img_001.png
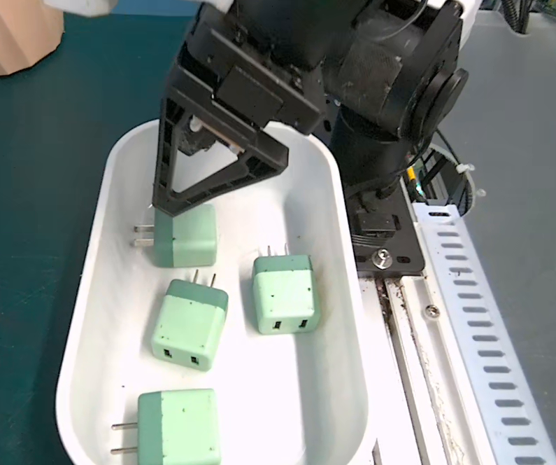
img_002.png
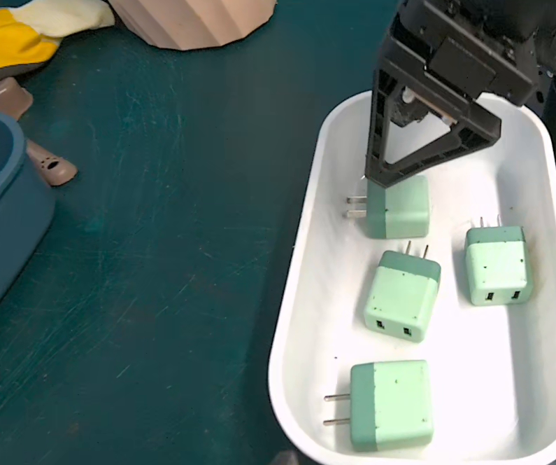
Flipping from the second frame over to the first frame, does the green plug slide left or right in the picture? Left
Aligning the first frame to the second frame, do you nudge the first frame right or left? Right
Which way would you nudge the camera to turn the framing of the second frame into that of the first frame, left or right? Right
